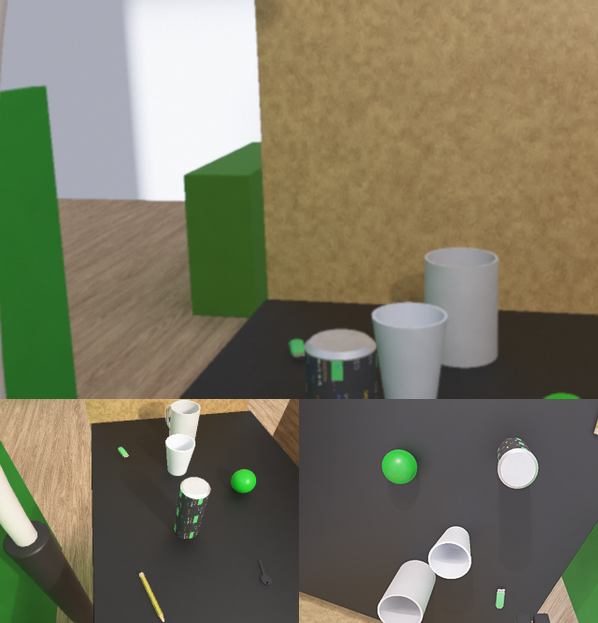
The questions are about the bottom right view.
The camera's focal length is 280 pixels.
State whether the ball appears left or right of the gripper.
Left
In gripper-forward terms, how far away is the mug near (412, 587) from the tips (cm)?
About 31.1 cm
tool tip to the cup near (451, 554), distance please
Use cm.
About 42.6 cm
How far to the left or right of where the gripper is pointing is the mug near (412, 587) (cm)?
Left 15.2 cm
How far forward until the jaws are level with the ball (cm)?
About 34.7 cm
